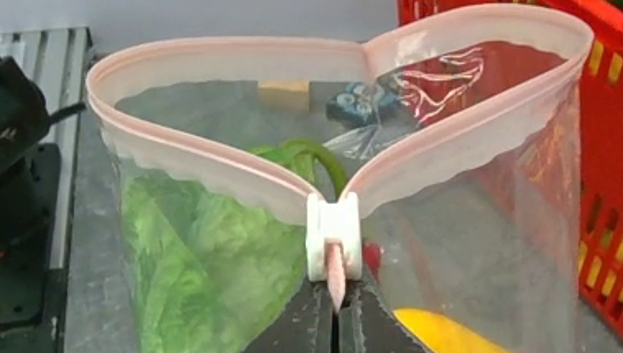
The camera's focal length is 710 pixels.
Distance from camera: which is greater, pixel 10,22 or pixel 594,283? pixel 10,22
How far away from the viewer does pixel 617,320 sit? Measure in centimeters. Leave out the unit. 48.2
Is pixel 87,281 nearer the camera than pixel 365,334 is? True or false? False.
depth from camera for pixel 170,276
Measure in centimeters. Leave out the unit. 20.7
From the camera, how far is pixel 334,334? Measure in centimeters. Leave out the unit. 10.5
